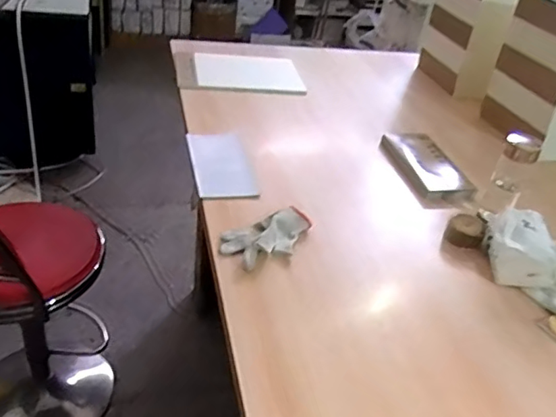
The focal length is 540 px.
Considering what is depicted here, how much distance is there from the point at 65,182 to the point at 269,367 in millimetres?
1843

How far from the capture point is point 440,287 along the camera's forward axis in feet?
3.041

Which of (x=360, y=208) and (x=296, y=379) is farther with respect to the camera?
(x=360, y=208)

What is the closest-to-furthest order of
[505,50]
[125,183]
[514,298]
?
[514,298], [505,50], [125,183]

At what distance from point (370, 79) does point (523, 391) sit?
1.140 meters

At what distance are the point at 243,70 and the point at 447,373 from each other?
43.08 inches

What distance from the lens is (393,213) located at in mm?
1083

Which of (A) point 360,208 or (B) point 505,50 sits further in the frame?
(B) point 505,50

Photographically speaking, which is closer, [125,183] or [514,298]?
[514,298]

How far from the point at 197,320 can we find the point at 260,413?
1.088 metres

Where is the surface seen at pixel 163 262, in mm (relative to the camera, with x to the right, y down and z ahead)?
(-420, 200, 1968)

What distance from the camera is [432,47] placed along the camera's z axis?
1724mm

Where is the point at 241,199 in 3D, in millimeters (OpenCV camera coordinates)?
(-72, -18, 1063)

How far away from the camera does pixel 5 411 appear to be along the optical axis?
4.731ft

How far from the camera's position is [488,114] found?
1.513m

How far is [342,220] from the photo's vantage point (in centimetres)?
103.9

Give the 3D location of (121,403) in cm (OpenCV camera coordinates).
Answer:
(-44.4, 55.4, 152.3)

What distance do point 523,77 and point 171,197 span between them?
4.490 feet

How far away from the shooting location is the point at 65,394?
4.815ft

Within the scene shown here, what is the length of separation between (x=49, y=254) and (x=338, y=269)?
72.9cm

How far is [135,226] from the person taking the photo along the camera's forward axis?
210.7cm

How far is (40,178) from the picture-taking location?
227.3 centimetres

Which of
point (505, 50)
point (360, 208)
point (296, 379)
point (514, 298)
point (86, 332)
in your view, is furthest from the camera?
point (86, 332)
